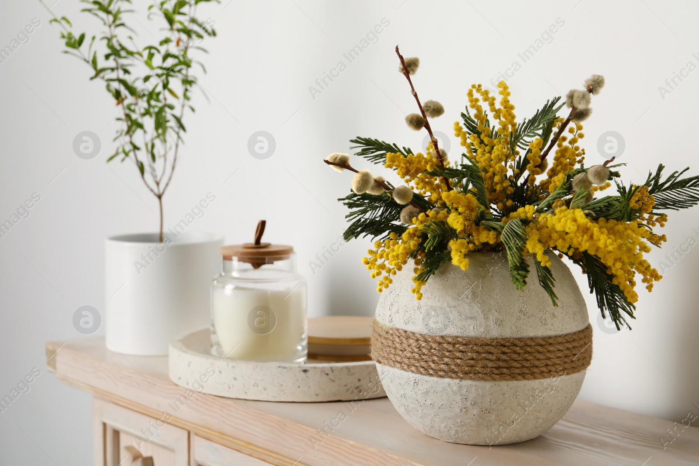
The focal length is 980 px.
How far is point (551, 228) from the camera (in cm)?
75.5
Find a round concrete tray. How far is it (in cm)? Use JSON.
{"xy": [268, 374], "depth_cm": 94.2}
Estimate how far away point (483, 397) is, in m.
0.779
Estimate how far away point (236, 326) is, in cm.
100.2
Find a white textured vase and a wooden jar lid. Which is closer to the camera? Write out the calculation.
White textured vase: at (483, 318), depth ≈ 77.7 cm
Wooden jar lid: at (256, 251), depth ≈ 101.6 cm
Compare the depths: 77.7 < 101.6
Answer: white textured vase
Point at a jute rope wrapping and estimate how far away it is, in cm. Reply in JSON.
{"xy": [482, 355], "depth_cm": 77.6}
